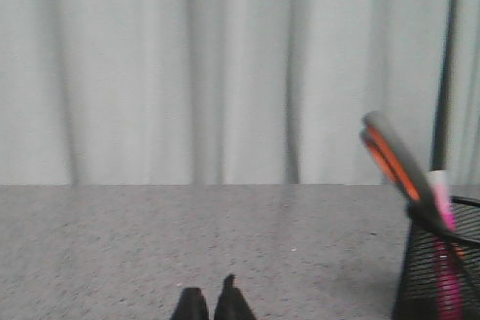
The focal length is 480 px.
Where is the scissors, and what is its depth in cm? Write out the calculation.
Pixel: (388, 149)
Opposite edges: (364, 116), (441, 228)
Size in pixels = √((441 − 364)² + (228 − 116)²) = 136 px
True size ≈ 9.0 cm
Depth = focal length × true size ÷ size in pixels = 480 × 9.0 ÷ 136 = 31.8 cm
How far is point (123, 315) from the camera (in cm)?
36.4
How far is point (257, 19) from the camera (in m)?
0.582
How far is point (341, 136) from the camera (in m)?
0.666
